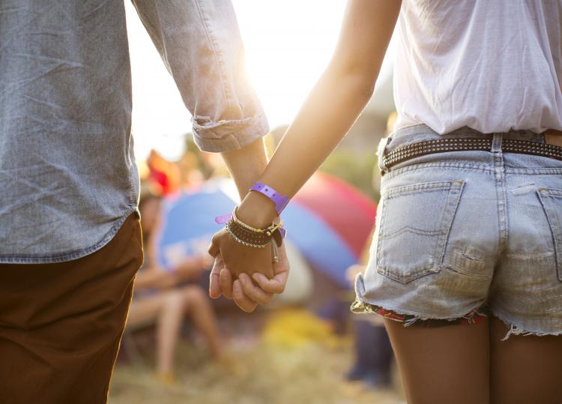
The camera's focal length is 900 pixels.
**Question:** Checking: how far is point (459, 279) from my camera right now in inches? Write numbers in words.
**Answer:** Forty-five inches

**Question:** Where along the depth axis is the beaded bracelet at pixel (253, 233), counting from the camera in inches? Write numbers in words.
**Answer:** Fifty-one inches

**Question:** Quick sanity check: the purple wristband at pixel (272, 196) more than 100 inches out from the camera?
**Answer:** Nope

**Question:** Say the depth of the shirt cuff at pixel (228, 133). (Unit: inches) Write numbers in words.
**Answer:** Fifty-one inches

**Question:** Distance between the purple wristband at pixel (272, 196) and the shirt cuff at pixel (228, 133) please
(Unit: inches) Write numbers in words.
**Answer:** Four inches

**Question:** camera to point (496, 213) distance pls
(Unit: inches) Write numbers in words.
**Answer:** Forty-five inches

**Question:** I'd like the distance from the camera to point (58, 94). (Unit: inches) Write numbers in words.
**Answer:** Forty-six inches

**Question:** Compute the depth of point (440, 237) in camera coordinates. (Unit: inches) Write numbers in words.
**Answer:** Forty-five inches

